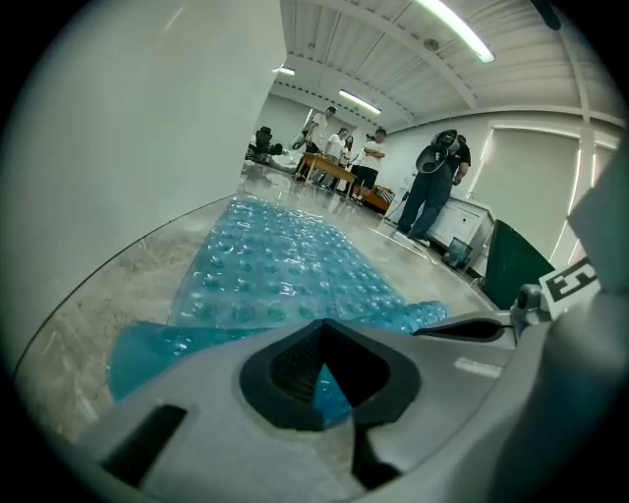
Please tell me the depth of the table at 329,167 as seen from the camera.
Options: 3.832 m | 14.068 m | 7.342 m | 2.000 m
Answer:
2.000 m
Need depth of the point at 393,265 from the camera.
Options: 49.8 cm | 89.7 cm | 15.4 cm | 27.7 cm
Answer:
49.8 cm
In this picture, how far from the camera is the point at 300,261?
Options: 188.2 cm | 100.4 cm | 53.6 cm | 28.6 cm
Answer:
28.6 cm
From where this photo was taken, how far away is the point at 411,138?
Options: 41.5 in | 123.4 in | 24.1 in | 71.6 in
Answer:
123.4 in
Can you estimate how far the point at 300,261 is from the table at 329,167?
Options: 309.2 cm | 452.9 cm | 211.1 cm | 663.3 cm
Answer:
211.1 cm
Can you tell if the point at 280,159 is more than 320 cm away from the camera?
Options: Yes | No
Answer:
Yes
